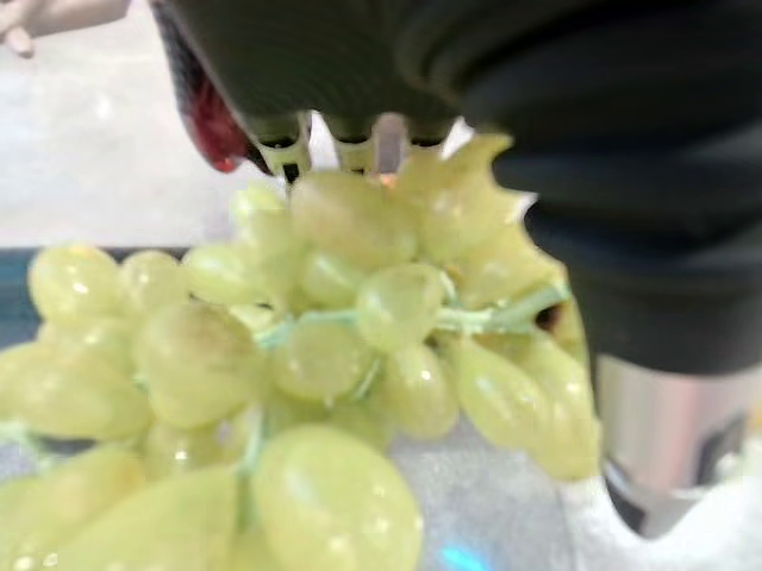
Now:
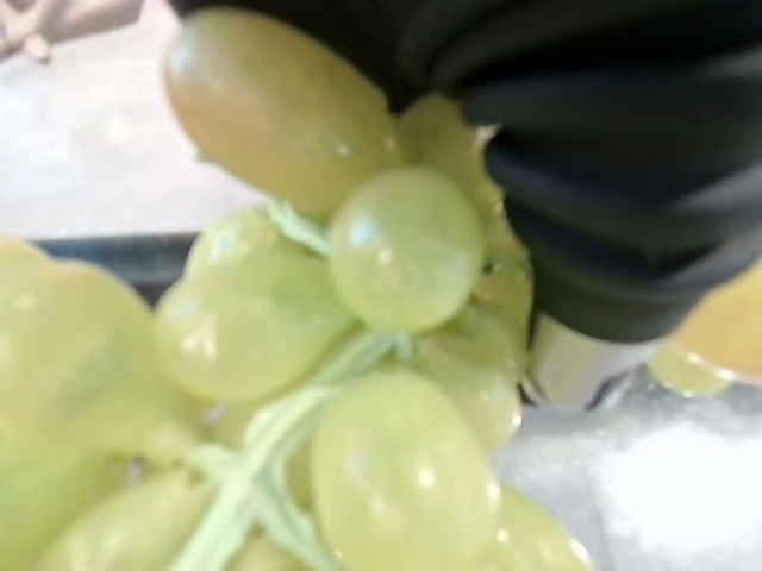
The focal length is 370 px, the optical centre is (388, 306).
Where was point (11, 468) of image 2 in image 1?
out of view
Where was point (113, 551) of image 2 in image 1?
out of view
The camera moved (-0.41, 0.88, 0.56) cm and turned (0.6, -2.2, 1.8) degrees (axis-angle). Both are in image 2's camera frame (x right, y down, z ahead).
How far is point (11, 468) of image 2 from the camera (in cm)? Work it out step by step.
Same point in image 1: out of view, so can't triangulate
Depth by eye ≈ 5.7 cm
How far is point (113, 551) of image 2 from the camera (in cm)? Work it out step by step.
Same point in image 1: out of view, so can't triangulate
Depth by eye ≈ 6.0 cm
